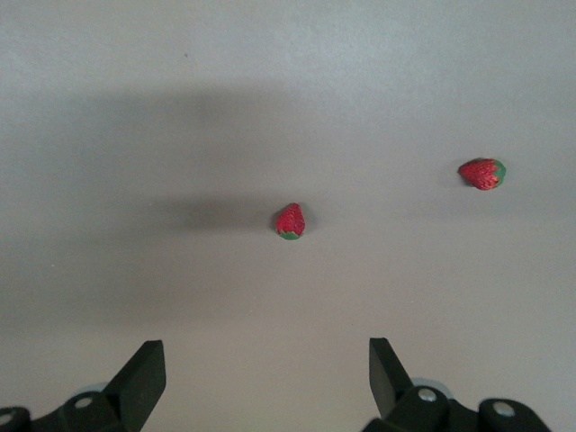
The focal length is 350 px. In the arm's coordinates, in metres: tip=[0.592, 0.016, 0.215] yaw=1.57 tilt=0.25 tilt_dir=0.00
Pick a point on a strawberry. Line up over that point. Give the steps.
Strawberry: pixel (291, 220)
Spot straight below the gripper: (277, 200)
Gap right in the image ≈ 0.013 m
Gap up in the image ≈ -0.015 m
Image right, in the arm's axes = (cos(yaw), sin(yaw)) = (cos(1.57), sin(1.57)) = (0.001, 1.000)
Image up, in the arm's axes = (-sin(yaw), cos(yaw)) = (-1.000, 0.001)
Move = gap right × image right + gap up × image up = 0.013 × (0.001, 1.000) + (-0.015) × (-1.000, 0.001) = (0.015, 0.013) m
New position = tip + move = (0.592, 0.016) + (0.015, 0.013) = (0.607, 0.029) m
Distance to move = √(0.015² + 0.013²) = 0.01985 m
Lined up before moving (within 0.02 m)? 0.01985 < 0.02, so yes
